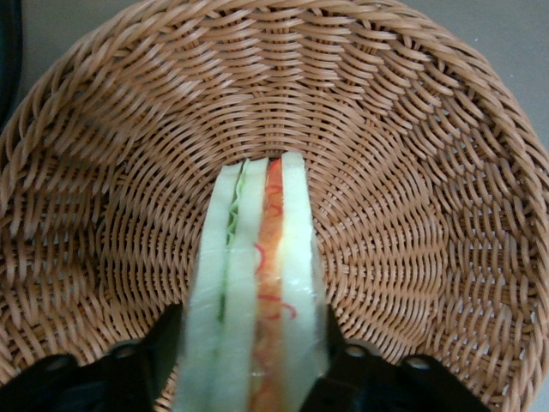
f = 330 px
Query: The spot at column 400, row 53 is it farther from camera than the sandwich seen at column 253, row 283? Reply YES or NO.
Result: YES
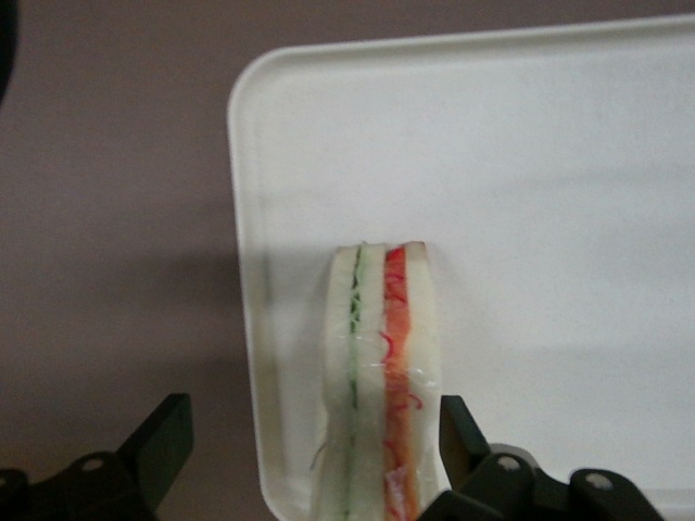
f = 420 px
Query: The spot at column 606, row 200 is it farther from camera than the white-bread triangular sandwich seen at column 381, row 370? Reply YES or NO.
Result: YES
